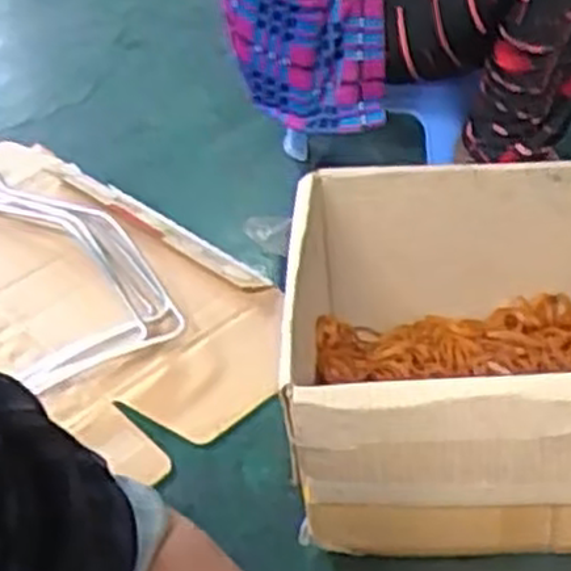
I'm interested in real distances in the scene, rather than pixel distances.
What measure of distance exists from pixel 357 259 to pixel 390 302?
0.204 feet

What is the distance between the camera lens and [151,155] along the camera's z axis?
1286 millimetres

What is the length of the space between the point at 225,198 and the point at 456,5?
1.309 feet

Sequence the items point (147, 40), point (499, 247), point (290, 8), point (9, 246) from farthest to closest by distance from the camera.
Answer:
point (147, 40), point (9, 246), point (290, 8), point (499, 247)

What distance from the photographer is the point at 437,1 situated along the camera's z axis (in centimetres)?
92.8

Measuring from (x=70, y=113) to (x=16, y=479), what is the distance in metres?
1.14

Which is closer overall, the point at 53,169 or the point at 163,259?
the point at 163,259

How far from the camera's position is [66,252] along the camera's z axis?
3.629 feet

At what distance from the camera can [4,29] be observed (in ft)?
5.55

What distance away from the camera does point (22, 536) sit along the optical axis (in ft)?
1.00

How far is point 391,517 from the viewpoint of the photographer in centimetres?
70.8

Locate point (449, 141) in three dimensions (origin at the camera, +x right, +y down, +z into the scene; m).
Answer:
(0.186, -0.162, 1.079)

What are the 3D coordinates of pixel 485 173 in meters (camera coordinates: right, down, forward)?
(0.169, -0.094, 0.804)

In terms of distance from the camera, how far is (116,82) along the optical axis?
139.9cm

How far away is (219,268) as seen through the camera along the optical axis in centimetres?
103.7

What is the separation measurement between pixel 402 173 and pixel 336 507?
289 millimetres

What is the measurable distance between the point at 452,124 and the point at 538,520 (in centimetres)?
50.5

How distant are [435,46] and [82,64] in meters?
0.70

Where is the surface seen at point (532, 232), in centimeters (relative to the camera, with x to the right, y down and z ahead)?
(22.2, -4.7, 84.4)

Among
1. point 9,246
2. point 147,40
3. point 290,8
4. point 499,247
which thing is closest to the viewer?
point 499,247

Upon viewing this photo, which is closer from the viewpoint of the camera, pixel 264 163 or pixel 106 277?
pixel 106 277

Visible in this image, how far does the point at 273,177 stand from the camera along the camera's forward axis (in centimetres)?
120.5

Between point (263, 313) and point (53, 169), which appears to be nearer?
point (263, 313)
